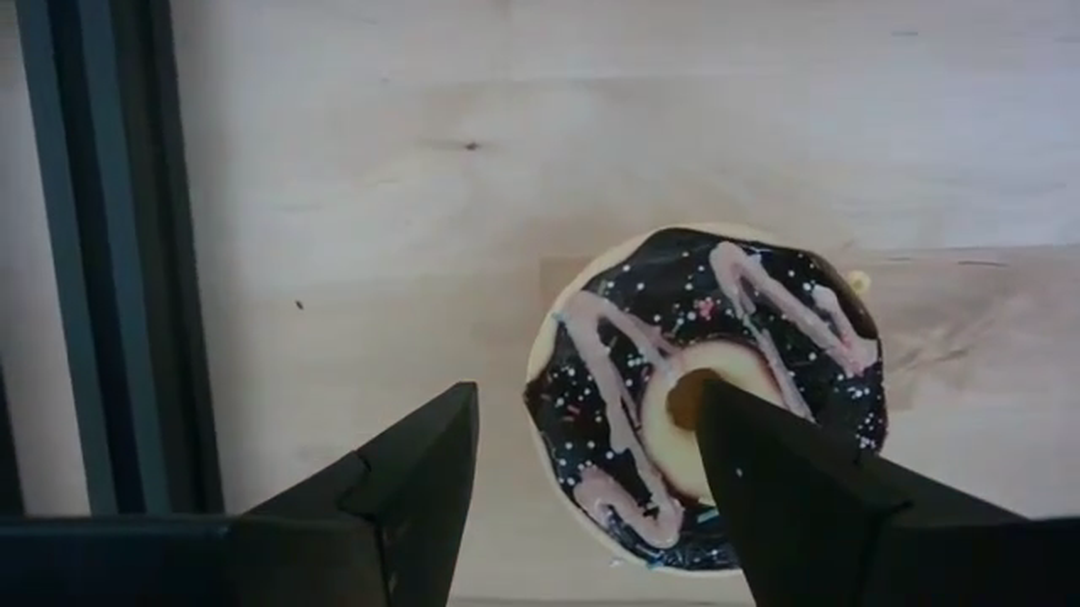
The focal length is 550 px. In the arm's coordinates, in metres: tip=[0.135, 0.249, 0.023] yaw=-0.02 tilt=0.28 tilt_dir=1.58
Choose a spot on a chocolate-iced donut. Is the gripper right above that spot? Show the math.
Chocolate-iced donut: at (701, 397)
Spot straight below the gripper: (590, 391)
Gap right in the image ≈ 0.020 m
Gap up in the image ≈ 0.002 m
Image right, in the arm's axes = (cos(yaw), sin(yaw)) = (cos(-0.02), sin(-0.02)) = (1.000, -0.020)
Image up, in the arm's axes = (-sin(yaw), cos(yaw)) = (0.020, 1.000)
Move = gap right × image right + gap up × image up = 0.020 × (1.000, -0.020) + 0.002 × (0.020, 1.000) = (0.020, 0.002) m
Goal = tip + move = (0.135, 0.249) + (0.020, 0.002) = (0.155, 0.251) m
Length of the move = √(0.020² + 0.002²) = 0.02010 m
Lined up (within 0.02 m)? 0.02010 ≥ 0.02, so no
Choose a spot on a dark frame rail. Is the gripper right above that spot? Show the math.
Dark frame rail: at (102, 253)
Spot straight below the gripper: (590, 391)
Gap right in the image ≈ -0.119 m
Gap up in the image ≈ 0.031 m
Image right, in the arm's axes = (cos(yaw), sin(yaw)) = (cos(-0.02), sin(-0.02)) = (1.000, -0.020)
Image up, in the arm's axes = (-sin(yaw), cos(yaw)) = (0.020, 1.000)
Move = gap right × image right + gap up × image up = -0.119 × (1.000, -0.020) + 0.031 × (0.020, 1.000) = (-0.118, 0.033) m
Goal = tip + move = (0.135, 0.249) + (-0.118, 0.033) = (0.017, 0.282) m
Length of the move = √((-0.118)² + 0.033²) = 0.123 m
Lined up (within 0.02 m)? 0.123 ≥ 0.02, so no
